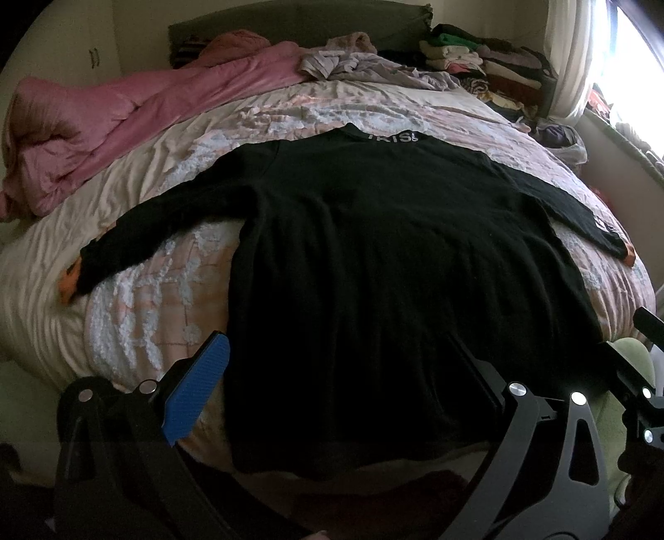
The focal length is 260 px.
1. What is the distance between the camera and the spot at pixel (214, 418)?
~6.5 in
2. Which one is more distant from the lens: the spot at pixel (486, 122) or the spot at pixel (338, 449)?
the spot at pixel (486, 122)
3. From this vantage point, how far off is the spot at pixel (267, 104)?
~24.9 in
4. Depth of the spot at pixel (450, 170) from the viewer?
~13.2 in
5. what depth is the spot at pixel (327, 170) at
~12.3 in
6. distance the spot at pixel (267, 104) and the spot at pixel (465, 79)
~56.0 in
